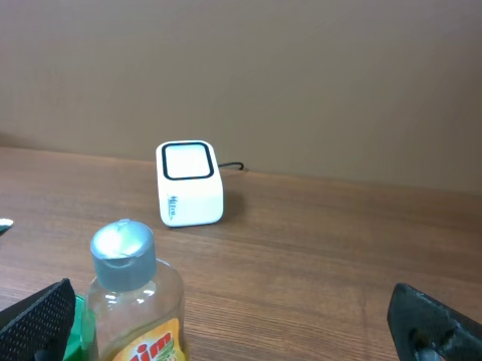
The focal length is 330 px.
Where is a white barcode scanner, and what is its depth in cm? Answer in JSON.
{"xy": [189, 179], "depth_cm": 46.4}
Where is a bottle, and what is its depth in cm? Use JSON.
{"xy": [136, 295], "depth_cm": 16.8}
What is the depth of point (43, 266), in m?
0.387
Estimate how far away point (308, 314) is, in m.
0.329
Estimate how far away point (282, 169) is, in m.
0.644
